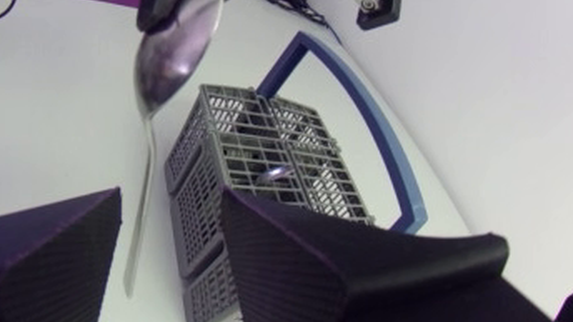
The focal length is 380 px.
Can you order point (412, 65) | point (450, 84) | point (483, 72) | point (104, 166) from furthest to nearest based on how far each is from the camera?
point (412, 65) → point (450, 84) → point (483, 72) → point (104, 166)

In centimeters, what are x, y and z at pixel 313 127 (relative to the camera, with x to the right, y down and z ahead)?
(3.0, -3.5, 40.5)

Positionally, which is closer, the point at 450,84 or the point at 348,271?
the point at 348,271

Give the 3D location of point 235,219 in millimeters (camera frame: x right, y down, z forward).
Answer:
(-16, 19, 122)

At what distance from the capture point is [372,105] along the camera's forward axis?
0.27 metres

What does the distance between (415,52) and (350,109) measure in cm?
24.8

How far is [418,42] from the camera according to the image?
852 millimetres

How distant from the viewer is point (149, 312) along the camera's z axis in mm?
301

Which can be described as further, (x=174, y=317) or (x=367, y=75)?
(x=367, y=75)

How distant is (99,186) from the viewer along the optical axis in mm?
353

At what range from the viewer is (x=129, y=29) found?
1.861ft

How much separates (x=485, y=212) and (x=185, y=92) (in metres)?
0.64

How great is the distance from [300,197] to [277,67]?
0.426 ft

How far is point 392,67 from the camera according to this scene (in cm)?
92.1

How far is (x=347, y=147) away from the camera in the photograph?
66.9 centimetres

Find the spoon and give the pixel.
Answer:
[162, 67]

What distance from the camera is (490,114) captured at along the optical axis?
71.0 centimetres

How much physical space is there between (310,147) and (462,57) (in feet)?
1.88
